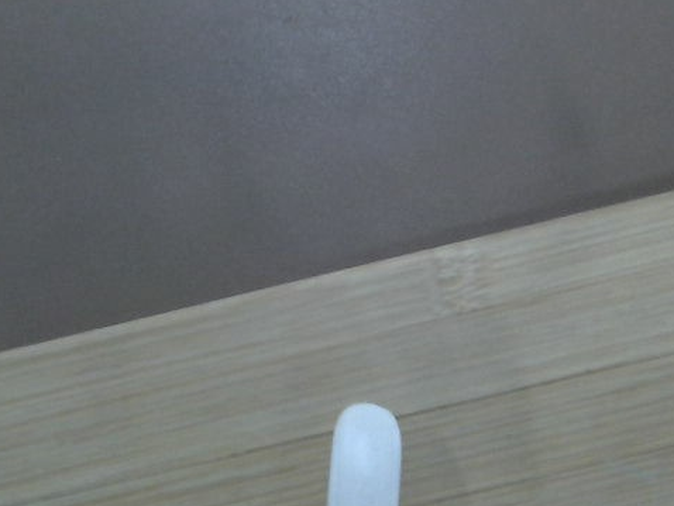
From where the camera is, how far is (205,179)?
19.9cm

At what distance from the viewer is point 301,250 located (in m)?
0.195

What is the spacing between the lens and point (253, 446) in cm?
17.0

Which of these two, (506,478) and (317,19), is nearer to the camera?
(506,478)

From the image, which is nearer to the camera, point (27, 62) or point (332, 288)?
point (332, 288)

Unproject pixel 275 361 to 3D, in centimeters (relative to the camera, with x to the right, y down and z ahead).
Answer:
(-1.6, 2.9, 17.3)

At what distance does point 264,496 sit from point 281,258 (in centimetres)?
6.8

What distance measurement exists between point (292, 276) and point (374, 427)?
5.9cm

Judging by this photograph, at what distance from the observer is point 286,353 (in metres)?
0.173

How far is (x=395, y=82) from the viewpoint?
204mm

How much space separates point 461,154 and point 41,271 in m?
0.133

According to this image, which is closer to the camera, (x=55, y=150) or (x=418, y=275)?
(x=418, y=275)

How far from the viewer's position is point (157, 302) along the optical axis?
19.3cm

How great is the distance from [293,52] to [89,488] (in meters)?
0.140

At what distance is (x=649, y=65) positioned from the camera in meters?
0.206

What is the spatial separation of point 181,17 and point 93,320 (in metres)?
0.100

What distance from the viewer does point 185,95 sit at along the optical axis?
203 millimetres

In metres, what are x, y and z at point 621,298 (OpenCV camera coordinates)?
(0.075, 0.012, 0.177)

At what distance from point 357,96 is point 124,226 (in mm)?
82

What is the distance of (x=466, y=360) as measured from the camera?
17.4cm

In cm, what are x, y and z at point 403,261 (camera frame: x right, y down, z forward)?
(1.8, 0.2, 17.8)
